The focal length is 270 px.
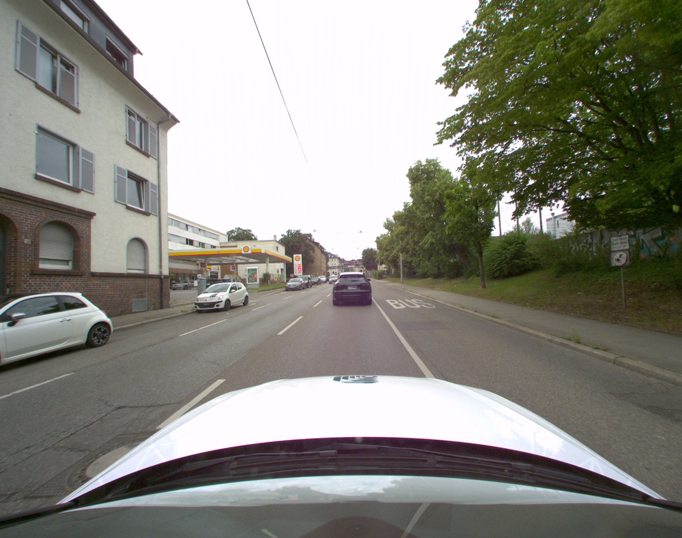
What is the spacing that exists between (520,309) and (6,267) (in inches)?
656

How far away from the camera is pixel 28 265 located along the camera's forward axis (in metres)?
9.18

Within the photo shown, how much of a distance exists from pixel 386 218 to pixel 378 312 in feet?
113

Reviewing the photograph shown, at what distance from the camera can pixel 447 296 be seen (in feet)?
49.2

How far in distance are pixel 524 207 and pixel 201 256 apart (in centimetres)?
4035

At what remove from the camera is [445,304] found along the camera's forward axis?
40.7 feet

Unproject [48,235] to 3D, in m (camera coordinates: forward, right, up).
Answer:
(9.96, -10.24, 1.14)

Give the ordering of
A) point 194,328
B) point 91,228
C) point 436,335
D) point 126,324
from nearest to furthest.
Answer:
1. point 436,335
2. point 194,328
3. point 126,324
4. point 91,228

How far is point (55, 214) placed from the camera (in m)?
10.1

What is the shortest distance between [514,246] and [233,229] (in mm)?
75792

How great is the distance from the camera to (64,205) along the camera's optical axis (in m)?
10.4

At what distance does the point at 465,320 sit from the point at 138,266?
1512 cm

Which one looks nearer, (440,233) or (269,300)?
(269,300)

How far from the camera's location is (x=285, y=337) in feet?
22.2

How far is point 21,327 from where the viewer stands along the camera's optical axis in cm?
565

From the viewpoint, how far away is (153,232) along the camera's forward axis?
1480cm

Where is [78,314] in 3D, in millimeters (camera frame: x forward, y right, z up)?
(6840, -6356, -1109)

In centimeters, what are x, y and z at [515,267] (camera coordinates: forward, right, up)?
(1657, 1101, 7)

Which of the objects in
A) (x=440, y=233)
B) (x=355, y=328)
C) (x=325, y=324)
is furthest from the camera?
(x=440, y=233)

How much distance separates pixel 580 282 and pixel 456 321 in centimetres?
719

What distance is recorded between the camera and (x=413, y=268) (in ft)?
127

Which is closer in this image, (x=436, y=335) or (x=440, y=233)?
(x=436, y=335)

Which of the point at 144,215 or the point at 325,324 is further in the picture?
the point at 144,215
